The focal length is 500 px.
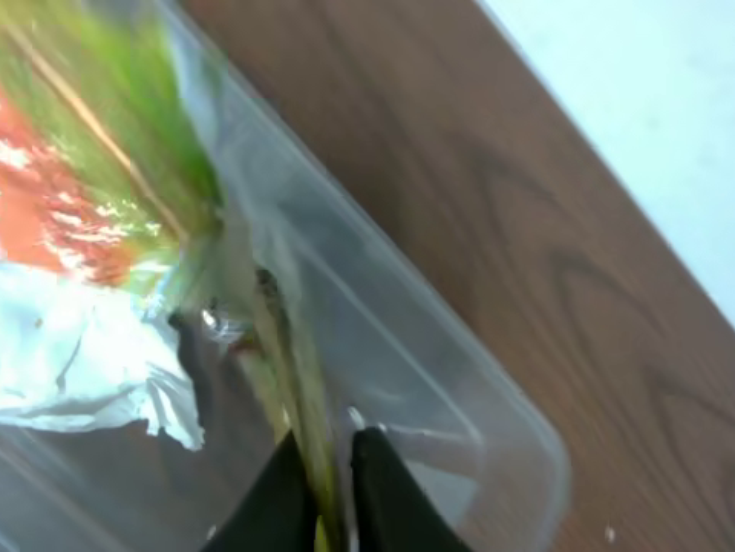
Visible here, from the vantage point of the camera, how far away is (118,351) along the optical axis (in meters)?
0.18

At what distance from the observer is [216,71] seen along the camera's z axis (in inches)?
9.85

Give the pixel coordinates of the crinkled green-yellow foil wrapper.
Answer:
(35, 138)

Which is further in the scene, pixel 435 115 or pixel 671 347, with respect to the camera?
pixel 671 347

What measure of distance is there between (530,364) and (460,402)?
0.06m

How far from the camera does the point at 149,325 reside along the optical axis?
0.610ft

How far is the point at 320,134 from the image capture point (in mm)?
274

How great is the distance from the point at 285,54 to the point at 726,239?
1.095 ft

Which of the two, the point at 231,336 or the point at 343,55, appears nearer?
the point at 231,336

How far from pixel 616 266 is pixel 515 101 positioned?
137mm

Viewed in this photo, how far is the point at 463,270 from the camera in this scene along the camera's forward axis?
0.30 metres

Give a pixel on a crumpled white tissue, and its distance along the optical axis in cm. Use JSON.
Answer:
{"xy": [35, 347], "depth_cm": 16.9}

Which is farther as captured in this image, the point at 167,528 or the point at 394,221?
the point at 394,221

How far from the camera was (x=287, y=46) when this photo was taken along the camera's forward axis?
27.5 centimetres

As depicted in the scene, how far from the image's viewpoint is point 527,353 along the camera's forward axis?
31.1cm

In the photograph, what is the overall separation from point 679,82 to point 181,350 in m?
0.34

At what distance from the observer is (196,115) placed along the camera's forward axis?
0.783 feet

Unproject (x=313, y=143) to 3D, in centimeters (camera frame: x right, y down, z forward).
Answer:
(-3.0, -7.2, 27.0)

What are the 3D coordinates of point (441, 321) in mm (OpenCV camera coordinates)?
(41, 26, 286)
